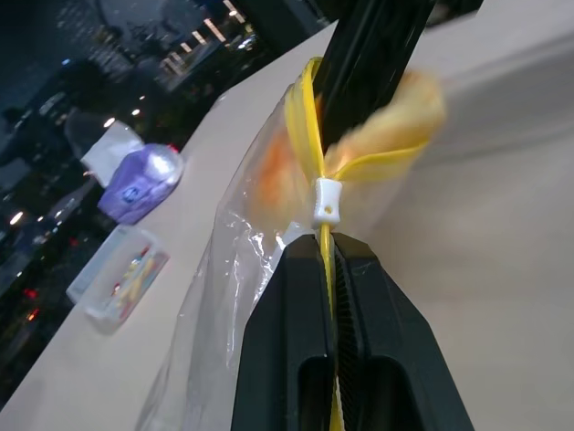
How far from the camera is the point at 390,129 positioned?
0.12 metres

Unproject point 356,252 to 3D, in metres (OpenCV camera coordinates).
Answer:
(0.016, 0.008, 0.083)

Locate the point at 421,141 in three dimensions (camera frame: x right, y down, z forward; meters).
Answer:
(0.045, -0.025, 0.121)

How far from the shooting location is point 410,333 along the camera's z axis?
64 mm

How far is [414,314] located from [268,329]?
1.08 inches

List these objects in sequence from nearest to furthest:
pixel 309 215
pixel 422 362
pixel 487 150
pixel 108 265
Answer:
1. pixel 422 362
2. pixel 309 215
3. pixel 487 150
4. pixel 108 265

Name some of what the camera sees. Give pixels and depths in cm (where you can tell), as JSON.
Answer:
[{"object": "clear plastic bag", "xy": [234, 269]}, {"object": "white slider", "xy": [325, 200], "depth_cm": 9.9}]

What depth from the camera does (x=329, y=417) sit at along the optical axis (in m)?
0.06

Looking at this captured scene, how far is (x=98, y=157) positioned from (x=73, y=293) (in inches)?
8.88

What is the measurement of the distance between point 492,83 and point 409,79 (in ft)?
0.47

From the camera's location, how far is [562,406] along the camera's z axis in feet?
0.36

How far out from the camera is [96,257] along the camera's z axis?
1.622 feet

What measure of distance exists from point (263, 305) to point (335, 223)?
0.113 ft

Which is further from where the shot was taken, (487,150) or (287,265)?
(487,150)

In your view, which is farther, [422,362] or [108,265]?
[108,265]

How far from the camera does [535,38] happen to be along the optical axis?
230 mm

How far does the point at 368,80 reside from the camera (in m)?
0.12

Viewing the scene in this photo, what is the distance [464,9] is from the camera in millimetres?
126
